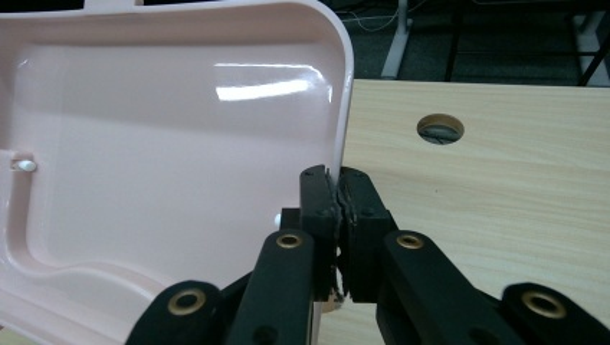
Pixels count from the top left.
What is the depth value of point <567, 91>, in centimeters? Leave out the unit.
34.8
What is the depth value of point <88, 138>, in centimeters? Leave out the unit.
20.5
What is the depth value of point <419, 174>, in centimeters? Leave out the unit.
31.7
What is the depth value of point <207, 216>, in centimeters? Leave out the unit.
17.7
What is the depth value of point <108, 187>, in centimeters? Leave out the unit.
20.1
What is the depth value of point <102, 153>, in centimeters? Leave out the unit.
20.2
